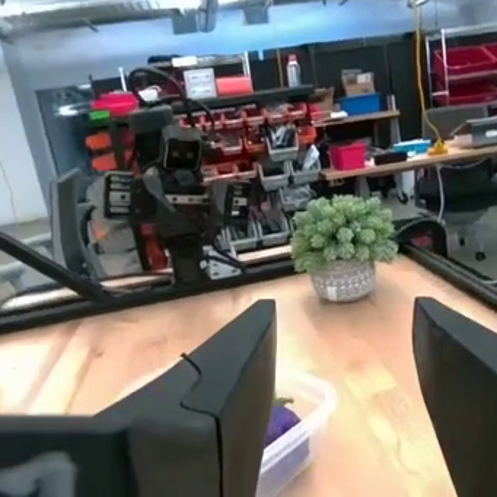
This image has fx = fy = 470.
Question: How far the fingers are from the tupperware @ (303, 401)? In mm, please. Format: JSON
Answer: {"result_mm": 305}

